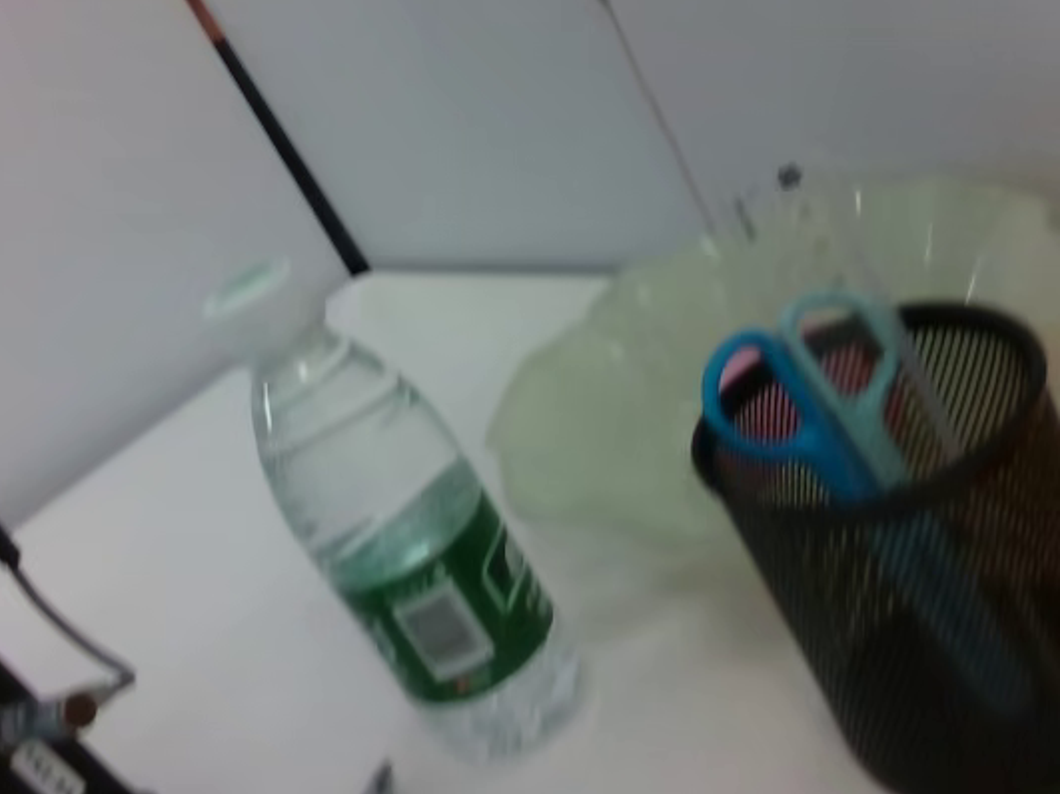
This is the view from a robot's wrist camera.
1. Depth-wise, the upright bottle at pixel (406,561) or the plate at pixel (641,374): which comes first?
The upright bottle.
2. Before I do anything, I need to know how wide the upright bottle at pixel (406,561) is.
0.057 meters.
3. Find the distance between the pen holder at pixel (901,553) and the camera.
0.268 meters.
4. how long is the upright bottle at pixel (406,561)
0.178 meters.
